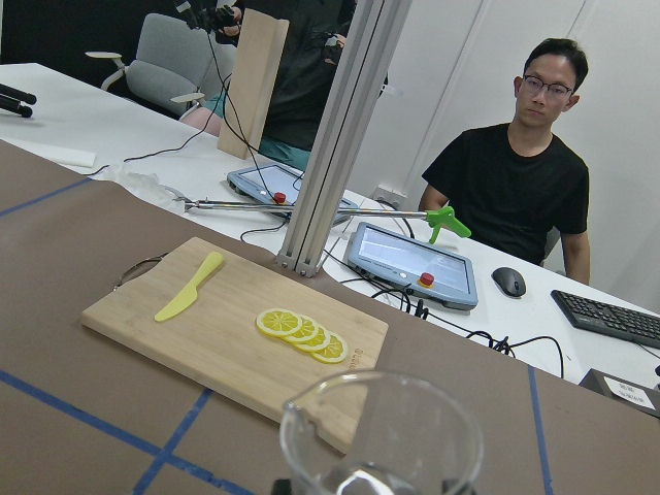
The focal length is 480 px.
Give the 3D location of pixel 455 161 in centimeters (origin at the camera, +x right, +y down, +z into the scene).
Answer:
(43.5, -29.7, 167.4)

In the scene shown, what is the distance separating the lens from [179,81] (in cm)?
239.4

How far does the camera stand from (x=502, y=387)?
68.5cm

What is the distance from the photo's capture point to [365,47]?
1.975 feet

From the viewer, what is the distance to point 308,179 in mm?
694

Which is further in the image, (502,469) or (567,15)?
(567,15)

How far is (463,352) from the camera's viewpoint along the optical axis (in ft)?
2.393

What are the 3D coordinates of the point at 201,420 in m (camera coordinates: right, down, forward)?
(-0.132, 0.178, 0.487)

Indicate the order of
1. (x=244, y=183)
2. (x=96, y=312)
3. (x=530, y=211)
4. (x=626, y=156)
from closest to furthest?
(x=96, y=312), (x=244, y=183), (x=530, y=211), (x=626, y=156)

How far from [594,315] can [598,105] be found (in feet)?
5.029

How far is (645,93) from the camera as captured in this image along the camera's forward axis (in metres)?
2.228

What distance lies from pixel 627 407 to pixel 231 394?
0.614m

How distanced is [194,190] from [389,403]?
95.9 cm

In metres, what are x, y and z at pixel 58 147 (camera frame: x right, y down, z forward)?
(-0.639, -0.229, 1.114)

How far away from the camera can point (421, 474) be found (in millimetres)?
260

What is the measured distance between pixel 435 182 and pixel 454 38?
1013 millimetres

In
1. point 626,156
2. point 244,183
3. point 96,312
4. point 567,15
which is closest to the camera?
point 96,312

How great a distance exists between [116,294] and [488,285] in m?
0.894

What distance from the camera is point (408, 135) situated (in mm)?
2561

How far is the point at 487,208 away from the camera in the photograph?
65.40 inches

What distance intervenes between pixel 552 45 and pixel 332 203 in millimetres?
1163

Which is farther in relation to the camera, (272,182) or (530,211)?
(530,211)

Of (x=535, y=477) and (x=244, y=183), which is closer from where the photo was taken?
(x=535, y=477)
